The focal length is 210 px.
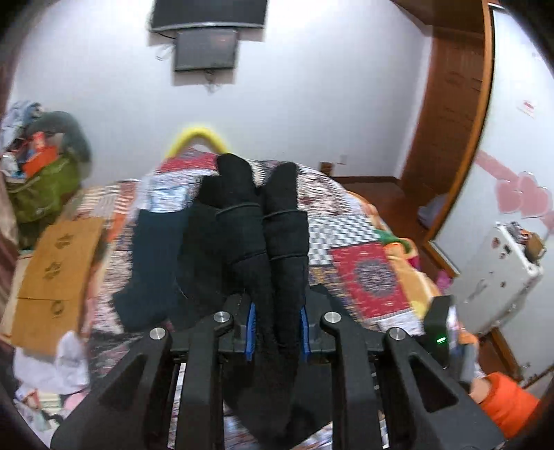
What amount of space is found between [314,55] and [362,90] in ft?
1.769

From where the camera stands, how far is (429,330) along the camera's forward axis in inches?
5.77

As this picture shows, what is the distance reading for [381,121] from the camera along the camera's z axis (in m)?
1.718

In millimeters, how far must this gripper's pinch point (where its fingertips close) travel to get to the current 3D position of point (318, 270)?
342

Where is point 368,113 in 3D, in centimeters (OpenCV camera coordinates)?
(82.0, -100.3, 162.6)

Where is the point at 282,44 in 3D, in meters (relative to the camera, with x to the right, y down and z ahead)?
(0.029, -1.218, 1.074)

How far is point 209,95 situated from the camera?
1.171m

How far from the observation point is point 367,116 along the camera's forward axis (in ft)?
5.394

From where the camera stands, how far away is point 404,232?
151.3 centimetres

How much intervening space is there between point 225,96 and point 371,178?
1683mm

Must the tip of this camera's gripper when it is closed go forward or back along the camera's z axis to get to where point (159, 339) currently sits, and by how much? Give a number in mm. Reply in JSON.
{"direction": "back", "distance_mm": 68}

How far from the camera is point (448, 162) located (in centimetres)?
149.8

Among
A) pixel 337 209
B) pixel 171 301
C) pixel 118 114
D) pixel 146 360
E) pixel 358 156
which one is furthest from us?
pixel 358 156

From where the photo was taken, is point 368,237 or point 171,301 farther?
point 368,237

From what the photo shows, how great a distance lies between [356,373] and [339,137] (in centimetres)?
190.4

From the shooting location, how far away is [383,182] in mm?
2220

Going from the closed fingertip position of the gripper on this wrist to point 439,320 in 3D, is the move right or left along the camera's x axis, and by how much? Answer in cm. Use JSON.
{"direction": "right", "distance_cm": 15.3}

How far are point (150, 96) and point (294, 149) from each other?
1176mm

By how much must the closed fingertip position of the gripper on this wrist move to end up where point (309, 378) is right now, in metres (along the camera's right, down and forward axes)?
(0.040, 0.162, 0.084)

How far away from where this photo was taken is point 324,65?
1251mm

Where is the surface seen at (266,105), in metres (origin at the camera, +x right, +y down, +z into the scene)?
(-0.085, -0.837, 1.343)

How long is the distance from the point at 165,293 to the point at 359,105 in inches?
74.98

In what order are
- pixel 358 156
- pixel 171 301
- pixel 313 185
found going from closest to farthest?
pixel 171 301, pixel 313 185, pixel 358 156

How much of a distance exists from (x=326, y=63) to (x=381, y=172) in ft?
4.507

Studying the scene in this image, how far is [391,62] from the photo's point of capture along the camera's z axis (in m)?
1.325

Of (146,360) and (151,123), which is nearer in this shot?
(146,360)

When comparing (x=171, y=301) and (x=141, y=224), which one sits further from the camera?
(x=141, y=224)
